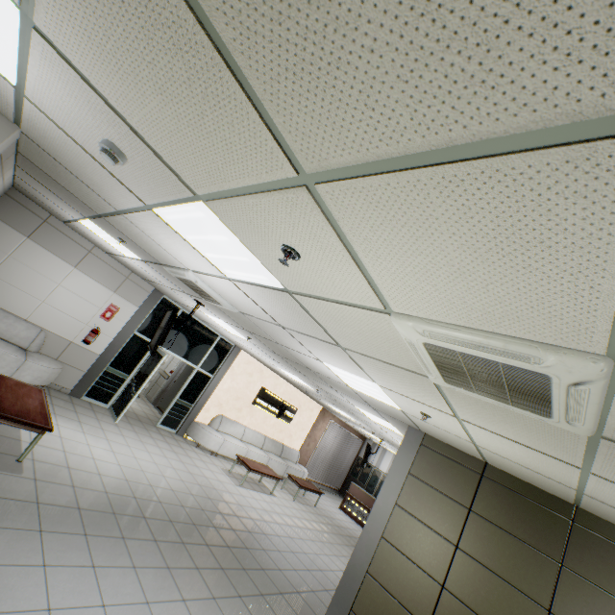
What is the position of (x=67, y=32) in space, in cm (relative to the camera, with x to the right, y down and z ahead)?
(-99, -113, 127)

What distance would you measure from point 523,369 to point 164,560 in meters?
4.97

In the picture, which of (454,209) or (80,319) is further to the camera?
(80,319)

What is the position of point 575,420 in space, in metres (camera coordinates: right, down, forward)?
(1.49, 0.63, 1.71)

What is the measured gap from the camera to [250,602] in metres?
4.29

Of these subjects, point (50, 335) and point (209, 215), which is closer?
point (209, 215)

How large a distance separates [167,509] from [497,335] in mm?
6057

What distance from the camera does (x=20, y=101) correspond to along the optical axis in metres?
2.21

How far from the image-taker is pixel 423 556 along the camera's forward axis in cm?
427

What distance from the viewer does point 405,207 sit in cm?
110

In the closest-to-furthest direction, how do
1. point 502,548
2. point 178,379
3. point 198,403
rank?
point 502,548, point 198,403, point 178,379

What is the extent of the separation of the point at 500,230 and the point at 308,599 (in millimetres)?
6776

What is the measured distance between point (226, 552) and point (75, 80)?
633 cm

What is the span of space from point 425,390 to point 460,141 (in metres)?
2.61

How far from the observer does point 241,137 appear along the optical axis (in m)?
1.25

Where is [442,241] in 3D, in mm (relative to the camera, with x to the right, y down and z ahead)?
(506, -246, 1151)

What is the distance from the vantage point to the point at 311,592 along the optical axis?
551cm

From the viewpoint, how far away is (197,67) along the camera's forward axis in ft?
3.49

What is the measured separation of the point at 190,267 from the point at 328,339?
1.97 m

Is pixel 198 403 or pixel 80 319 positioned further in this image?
pixel 198 403

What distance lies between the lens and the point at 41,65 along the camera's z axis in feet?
5.26

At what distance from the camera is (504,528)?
13.1ft

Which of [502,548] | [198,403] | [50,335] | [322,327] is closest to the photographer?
[322,327]
